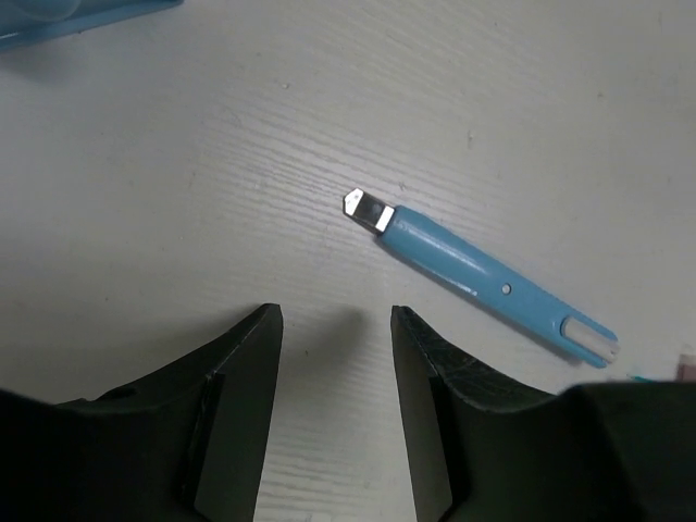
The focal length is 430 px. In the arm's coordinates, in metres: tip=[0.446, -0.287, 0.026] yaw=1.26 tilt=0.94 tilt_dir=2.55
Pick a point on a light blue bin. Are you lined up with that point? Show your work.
Light blue bin: pixel (27, 21)
Spot straight below the gripper: (325, 310)
Gap right in the image ≈ -0.090 m
Gap up in the image ≈ 0.086 m
Image right, in the arm's axes = (cos(yaw), sin(yaw)) = (cos(1.26), sin(1.26)) = (0.306, 0.952)
Image up, in the arm's axes = (-sin(yaw), cos(yaw)) = (-0.952, 0.306)
Move = gap right * image right + gap up * image up = -0.090 * (0.306, 0.952) + 0.086 * (-0.952, 0.306) = (-0.109, -0.059) m
Target = tip + move = (0.446, -0.287) + (-0.109, -0.059) = (0.337, -0.346) m
Distance to move = sqrt((-0.109)^2 + (-0.059)^2) = 0.124 m
Lined up (within 0.02 m)? 0.124 >= 0.02, so no
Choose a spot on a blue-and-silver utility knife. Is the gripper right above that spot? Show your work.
Blue-and-silver utility knife: pixel (405, 231)
Spot straight below the gripper: (325, 310)
Gap right in the image ≈ 0.028 m
Gap up in the image ≈ 0.030 m
Image right, in the arm's axes = (cos(yaw), sin(yaw)) = (cos(1.26), sin(1.26)) = (0.306, 0.952)
Image up, in the arm's axes = (-sin(yaw), cos(yaw)) = (-0.952, 0.306)
Move = gap right * image right + gap up * image up = 0.028 * (0.306, 0.952) + 0.030 * (-0.952, 0.306) = (-0.020, 0.036) m
Target = tip + move = (0.446, -0.287) + (-0.020, 0.036) = (0.426, -0.251) m
Distance to move = sqrt((-0.020)^2 + 0.036^2) = 0.041 m
Lined up (within 0.02 m)? 0.041 >= 0.02, so no
